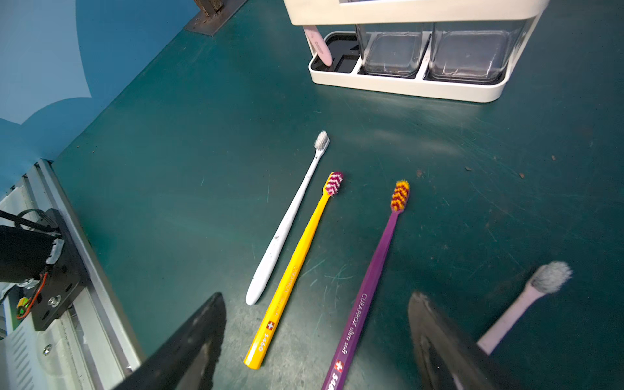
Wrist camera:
Out of the purple toothbrush at column 374, row 270 and the surface at column 409, row 173, the one further from the camera is the surface at column 409, row 173.
Of the surface at column 388, row 354 and the table at column 168, row 168, the one nearer the lens is the surface at column 388, row 354.
The estimated distance from the table at column 168, row 168 to the purple toothbrush at column 374, row 270 is 32.9 cm.
